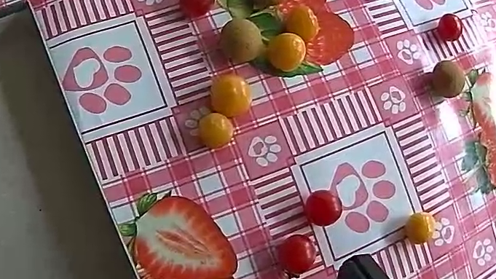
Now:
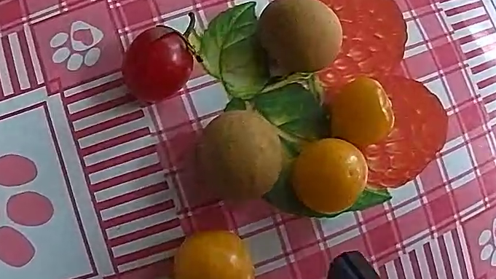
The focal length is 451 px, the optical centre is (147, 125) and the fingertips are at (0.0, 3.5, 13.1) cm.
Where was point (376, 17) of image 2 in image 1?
out of view
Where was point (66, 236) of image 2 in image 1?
[149, 87]
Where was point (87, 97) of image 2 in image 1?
[157, 17]
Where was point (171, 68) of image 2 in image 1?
[204, 2]
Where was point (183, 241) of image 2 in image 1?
[213, 83]
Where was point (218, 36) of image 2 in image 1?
out of view
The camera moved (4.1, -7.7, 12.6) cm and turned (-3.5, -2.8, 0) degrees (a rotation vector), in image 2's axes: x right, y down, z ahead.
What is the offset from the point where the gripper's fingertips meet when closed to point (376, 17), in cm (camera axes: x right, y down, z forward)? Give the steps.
Same point in image 1: out of view, so can't triangulate
Depth ~ 15.1 cm
Right of the camera ~ 8.7 cm
Down from the camera ~ -4.1 cm
Offset = (right, down, depth) - fingertips = (8.7, -4.1, 15.1) - (0.0, 3.5, 13.1) = (8.7, -7.6, 2.0) cm
Is that point where the fingertips would close? no
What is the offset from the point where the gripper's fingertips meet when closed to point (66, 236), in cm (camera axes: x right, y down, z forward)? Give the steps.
Same point in image 1: (149, 87)
Lens distortion: small
Corrected for the turn = (149, 87) rotated by (3.5, 2.8, 0) degrees = (171, 59)
Disparity in y = 59 - 236 = -177 px
Pixels from centre = 59 - 125 = -66 px
Depth = (focal length * move down - pixels from centre * move ahead) / disparity = (451 * (-7.7) - (-66) * 12.6) / (-177) = (-3472.7 - (-831.6)) / (-177) = -2641.1 / (-177) = 14.9 cm
Right of the camera ~ -2.8 cm
Down from the camera ~ 3.8 cm
Offset = (right, down, depth) - fingertips = (-2.8, 3.8, 14.9) - (0.0, 3.5, 13.1) = (-2.8, 0.3, 1.8) cm
Is that point where the fingertips would close? no
